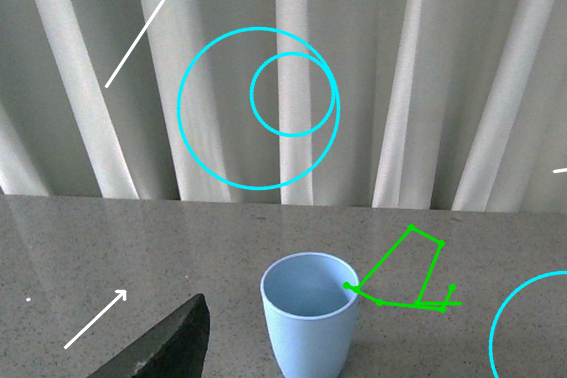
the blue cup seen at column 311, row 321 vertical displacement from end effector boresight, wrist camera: down: 5.9 inches
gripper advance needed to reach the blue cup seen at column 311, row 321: 6.2 inches
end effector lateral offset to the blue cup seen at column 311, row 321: left: 1.3 inches
